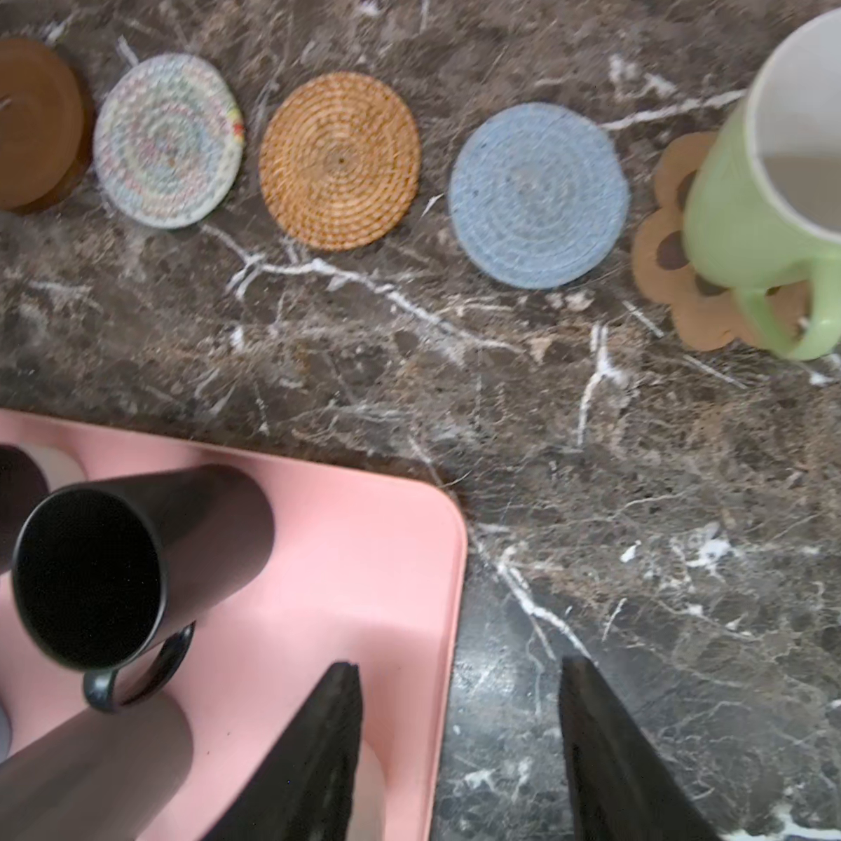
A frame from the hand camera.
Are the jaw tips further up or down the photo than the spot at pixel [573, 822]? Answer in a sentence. The jaw tips are further up in the photo.
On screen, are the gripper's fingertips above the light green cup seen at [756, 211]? No.
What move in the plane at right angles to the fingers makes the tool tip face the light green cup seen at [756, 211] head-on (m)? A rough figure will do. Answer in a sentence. To center the light green cup seen at [756, 211] on the tool axis, the gripper moves 0.12 meters to the right and 0.07 meters up.
